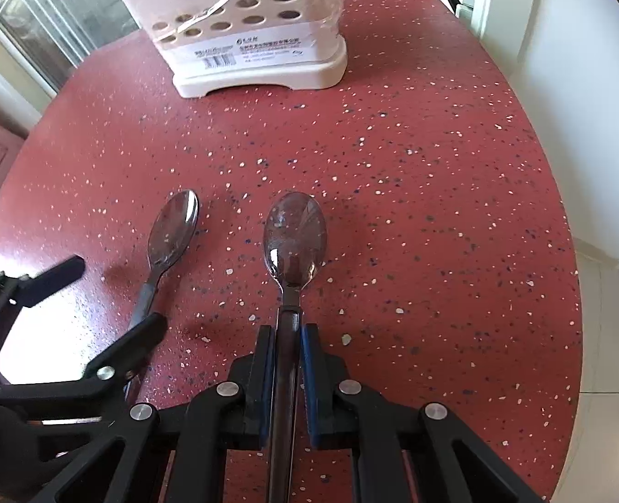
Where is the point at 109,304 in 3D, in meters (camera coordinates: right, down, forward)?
(-0.131, 0.034, 0.150)

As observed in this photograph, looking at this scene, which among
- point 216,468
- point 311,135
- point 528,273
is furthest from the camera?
point 311,135

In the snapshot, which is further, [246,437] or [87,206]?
[87,206]

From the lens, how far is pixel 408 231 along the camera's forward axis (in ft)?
0.473

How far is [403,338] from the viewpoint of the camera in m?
0.125

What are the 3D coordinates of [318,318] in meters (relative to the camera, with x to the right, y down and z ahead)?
(0.005, 0.032, 0.134)

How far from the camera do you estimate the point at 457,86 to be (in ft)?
0.602

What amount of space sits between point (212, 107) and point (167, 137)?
0.045 m

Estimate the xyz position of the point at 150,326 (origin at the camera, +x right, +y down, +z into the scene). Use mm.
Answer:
(-78, 37, 120)

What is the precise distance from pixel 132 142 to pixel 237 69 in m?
0.115

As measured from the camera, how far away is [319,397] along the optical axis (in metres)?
0.071

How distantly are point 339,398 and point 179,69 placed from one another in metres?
0.255

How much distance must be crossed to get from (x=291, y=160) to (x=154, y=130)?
0.452ft

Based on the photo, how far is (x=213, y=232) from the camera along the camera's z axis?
0.158 meters

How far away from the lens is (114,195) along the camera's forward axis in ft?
0.602

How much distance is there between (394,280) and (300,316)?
50mm

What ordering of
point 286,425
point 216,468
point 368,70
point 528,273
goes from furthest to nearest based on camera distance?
point 368,70
point 528,273
point 286,425
point 216,468

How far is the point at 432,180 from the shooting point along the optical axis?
15.4 centimetres

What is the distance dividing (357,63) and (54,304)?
0.326 m

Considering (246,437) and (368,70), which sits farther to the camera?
(368,70)

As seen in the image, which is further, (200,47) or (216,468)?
(200,47)

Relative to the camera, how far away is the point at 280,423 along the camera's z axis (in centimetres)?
9.0

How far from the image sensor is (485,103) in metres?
0.174
